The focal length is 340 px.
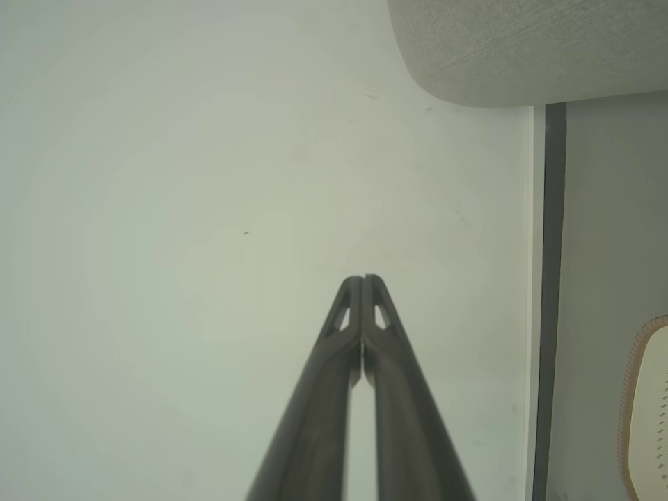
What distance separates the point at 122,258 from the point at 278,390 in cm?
39.0

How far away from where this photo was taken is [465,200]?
2.108 feet

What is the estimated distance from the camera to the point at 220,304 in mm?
670

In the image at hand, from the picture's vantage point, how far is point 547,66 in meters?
0.229

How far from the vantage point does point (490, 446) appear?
0.797 meters

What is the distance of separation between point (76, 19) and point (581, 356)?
102.1 centimetres

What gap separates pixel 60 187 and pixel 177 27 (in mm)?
318

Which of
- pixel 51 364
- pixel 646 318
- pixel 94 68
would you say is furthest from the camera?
pixel 51 364

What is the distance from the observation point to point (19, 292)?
645 millimetres

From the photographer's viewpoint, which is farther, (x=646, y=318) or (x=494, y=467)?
(x=494, y=467)

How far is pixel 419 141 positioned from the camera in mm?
613

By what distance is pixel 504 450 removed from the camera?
0.802 meters

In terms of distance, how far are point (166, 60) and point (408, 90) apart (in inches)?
15.11

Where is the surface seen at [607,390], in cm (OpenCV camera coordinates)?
(50.3, 25.6, 54.4)

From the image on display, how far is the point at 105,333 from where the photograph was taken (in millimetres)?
674

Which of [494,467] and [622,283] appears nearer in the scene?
[622,283]

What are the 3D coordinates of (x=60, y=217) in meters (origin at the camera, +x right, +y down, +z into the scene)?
(-0.457, -0.054, 0.616)

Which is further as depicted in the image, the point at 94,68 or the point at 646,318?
the point at 94,68

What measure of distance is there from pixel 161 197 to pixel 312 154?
266 mm

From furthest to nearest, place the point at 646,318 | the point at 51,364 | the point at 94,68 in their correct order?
the point at 51,364 > the point at 94,68 > the point at 646,318

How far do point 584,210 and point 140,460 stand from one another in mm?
1050

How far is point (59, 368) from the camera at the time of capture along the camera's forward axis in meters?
0.687

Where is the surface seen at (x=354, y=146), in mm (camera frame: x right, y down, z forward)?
(37, -182, 611)
